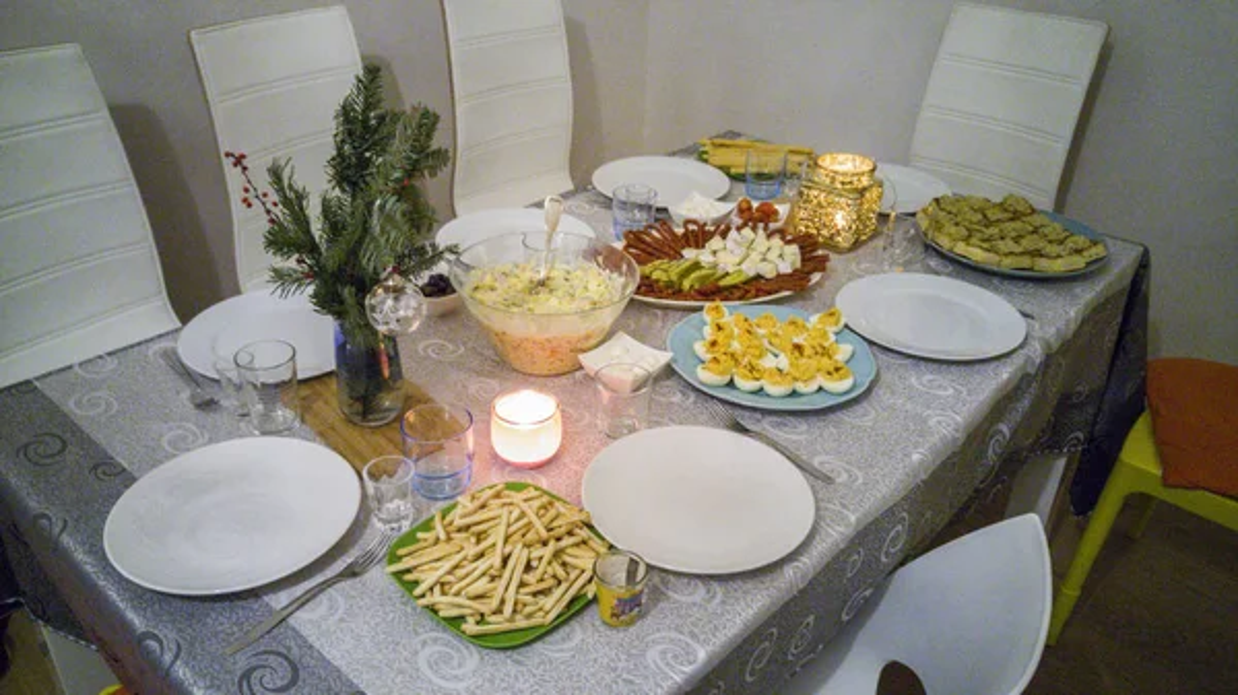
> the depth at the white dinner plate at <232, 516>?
1.22 m
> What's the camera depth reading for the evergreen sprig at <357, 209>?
1.26 m
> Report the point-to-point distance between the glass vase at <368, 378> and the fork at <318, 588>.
0.29 m
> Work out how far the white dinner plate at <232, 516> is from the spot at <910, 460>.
0.75 m
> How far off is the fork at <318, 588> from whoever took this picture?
1.15 m
